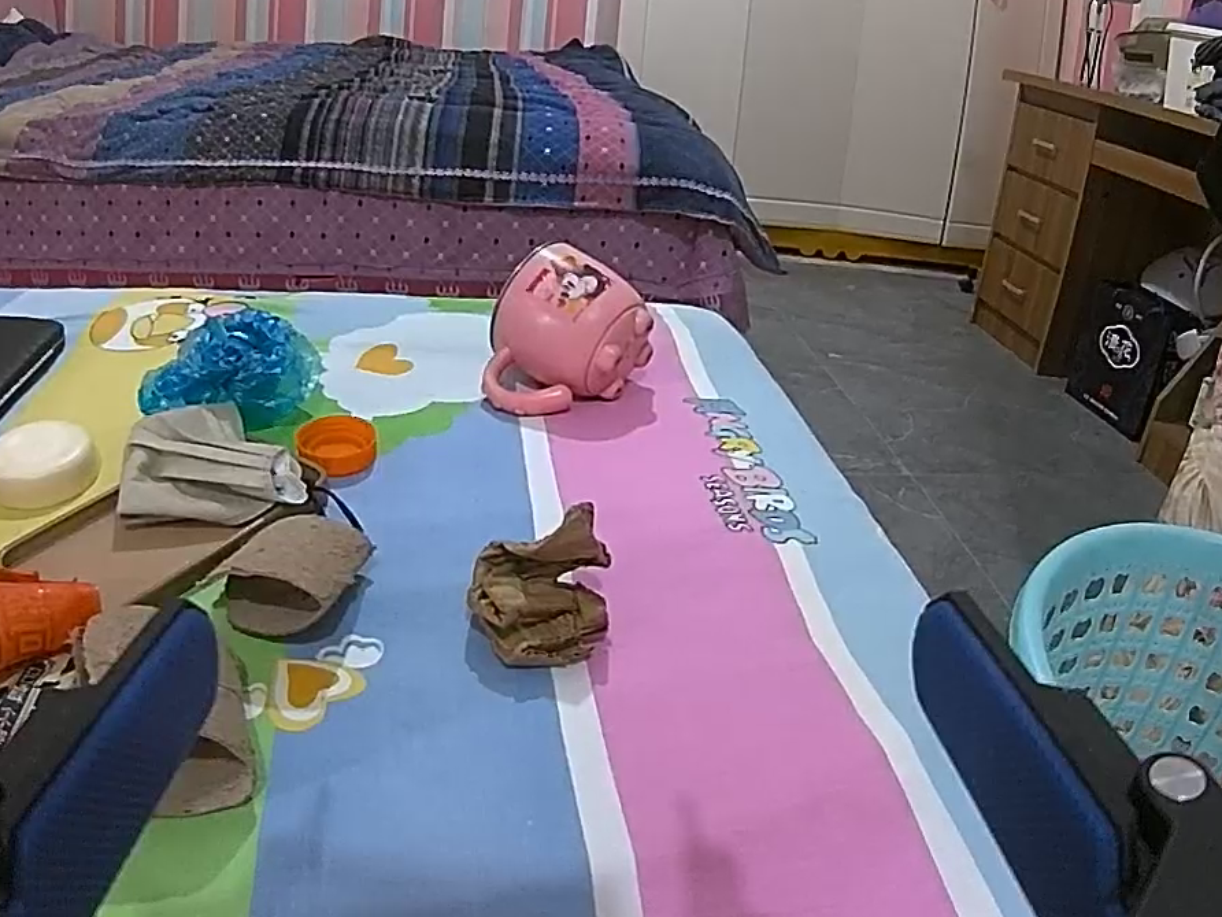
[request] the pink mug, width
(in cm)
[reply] 8.5 centimetres
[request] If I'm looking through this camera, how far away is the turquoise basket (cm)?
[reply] 34.6 centimetres
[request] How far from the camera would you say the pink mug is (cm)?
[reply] 45.6 centimetres
